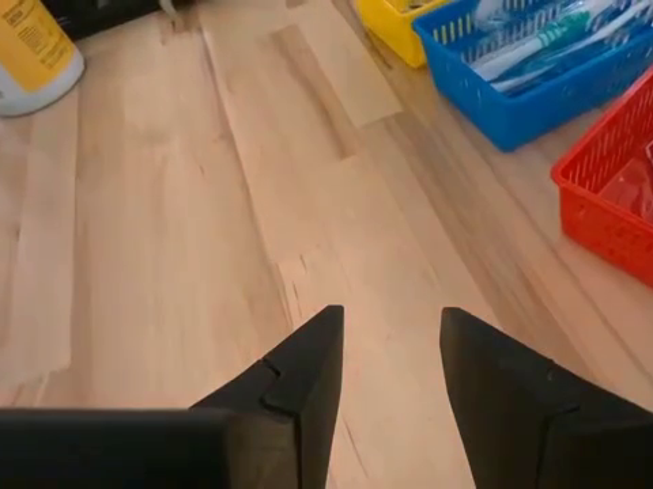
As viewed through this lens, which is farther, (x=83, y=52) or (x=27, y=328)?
(x=83, y=52)

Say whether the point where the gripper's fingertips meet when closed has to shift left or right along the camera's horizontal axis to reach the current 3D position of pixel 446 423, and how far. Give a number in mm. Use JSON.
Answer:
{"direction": "right", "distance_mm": 41}

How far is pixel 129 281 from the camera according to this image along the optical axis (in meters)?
0.313

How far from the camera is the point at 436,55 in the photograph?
0.971 feet

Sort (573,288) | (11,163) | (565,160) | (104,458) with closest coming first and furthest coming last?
(104,458) → (565,160) → (573,288) → (11,163)

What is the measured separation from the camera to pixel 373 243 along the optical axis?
0.282 metres

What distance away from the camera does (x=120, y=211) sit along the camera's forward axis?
1.160ft

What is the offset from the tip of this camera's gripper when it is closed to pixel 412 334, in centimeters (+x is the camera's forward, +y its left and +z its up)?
(13.5, -3.0, -3.1)

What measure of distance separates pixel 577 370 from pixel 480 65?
0.214 meters

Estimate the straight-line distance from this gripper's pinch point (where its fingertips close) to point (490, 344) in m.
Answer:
0.031

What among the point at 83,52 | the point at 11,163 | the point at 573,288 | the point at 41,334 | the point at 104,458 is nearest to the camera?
the point at 104,458

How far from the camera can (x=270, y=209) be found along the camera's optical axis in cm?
31.9

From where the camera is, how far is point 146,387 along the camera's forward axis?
265mm

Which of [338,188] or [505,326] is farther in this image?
[338,188]

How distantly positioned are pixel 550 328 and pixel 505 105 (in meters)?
0.129

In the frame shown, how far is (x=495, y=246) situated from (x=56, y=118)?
426 millimetres

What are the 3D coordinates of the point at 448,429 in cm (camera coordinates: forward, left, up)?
(21.3, -6.0, -9.2)

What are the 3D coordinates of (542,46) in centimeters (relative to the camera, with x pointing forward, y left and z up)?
(28.9, -14.6, 13.4)

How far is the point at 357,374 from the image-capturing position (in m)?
0.239

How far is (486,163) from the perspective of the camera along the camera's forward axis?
0.969ft

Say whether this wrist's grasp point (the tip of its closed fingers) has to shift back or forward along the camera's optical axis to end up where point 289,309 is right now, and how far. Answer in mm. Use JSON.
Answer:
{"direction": "forward", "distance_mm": 163}

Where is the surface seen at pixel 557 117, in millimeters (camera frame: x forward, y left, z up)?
(282, -153, 84)

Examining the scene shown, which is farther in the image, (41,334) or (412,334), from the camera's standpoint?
(41,334)

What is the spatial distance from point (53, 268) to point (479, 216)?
30.5cm

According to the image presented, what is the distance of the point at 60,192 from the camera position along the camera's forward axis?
15.08 inches

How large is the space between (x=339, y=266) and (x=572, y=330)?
5.40 inches

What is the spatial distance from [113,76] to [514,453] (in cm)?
51.3
